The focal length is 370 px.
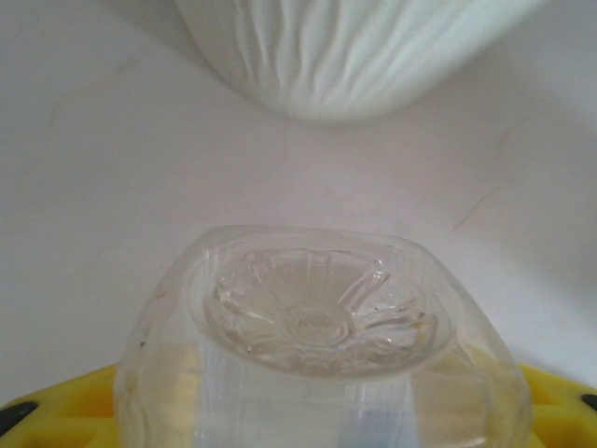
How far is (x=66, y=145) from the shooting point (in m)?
0.246

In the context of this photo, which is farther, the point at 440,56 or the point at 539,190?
the point at 539,190

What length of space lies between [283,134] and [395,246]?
11.4 centimetres

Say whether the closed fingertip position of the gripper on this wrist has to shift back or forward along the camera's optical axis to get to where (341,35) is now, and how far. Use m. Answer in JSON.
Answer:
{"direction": "forward", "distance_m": 0.043}

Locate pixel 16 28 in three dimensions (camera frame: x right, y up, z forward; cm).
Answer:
(-19.2, 13.2, 24.7)

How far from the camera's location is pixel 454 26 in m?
0.131

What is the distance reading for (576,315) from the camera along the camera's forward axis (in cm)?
27.6

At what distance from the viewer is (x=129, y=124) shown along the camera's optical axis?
0.822 ft

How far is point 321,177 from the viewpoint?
262mm

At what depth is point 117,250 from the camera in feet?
0.805

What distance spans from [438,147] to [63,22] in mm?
279

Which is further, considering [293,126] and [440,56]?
[293,126]

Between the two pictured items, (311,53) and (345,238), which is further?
(345,238)

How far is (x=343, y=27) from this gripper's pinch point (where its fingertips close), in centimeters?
11.3

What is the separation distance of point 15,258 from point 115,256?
0.208 feet

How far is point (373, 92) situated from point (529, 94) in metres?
0.163

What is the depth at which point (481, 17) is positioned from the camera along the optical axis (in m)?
0.128

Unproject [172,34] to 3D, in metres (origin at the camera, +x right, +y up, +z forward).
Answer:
(-0.089, 0.133, 0.256)

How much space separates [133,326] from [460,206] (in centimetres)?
24.5

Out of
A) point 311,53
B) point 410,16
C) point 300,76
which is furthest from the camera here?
point 300,76

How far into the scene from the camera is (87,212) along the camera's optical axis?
0.803 feet

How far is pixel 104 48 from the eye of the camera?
9.90 inches

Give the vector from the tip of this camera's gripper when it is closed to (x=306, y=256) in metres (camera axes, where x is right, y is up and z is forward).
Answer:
(0.004, 0.012, 0.163)

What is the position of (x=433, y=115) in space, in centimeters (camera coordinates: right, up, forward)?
(10.0, 8.1, 27.3)

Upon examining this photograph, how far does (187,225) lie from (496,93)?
25.0 cm

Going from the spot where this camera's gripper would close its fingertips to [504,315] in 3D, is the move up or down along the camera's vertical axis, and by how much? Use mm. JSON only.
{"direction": "down", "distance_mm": 33}

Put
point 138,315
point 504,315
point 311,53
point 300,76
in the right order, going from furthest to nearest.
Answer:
point 504,315, point 138,315, point 300,76, point 311,53
